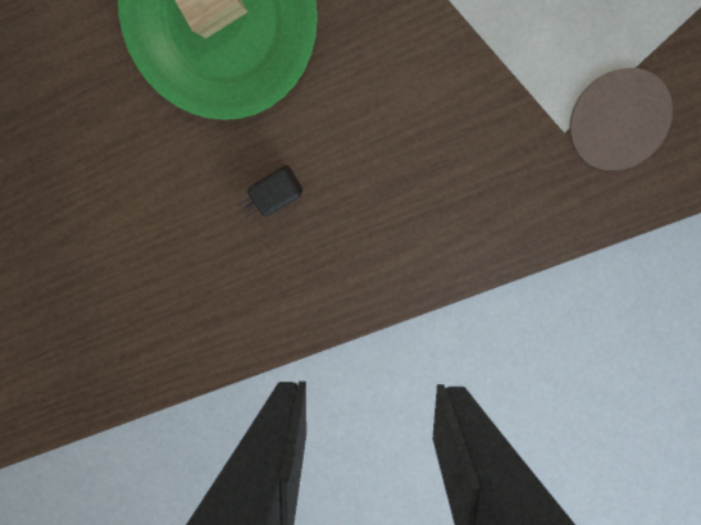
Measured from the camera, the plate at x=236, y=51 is 15 in away.
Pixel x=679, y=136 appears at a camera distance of 16 in.
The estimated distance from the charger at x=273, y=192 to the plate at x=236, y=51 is 5 in.
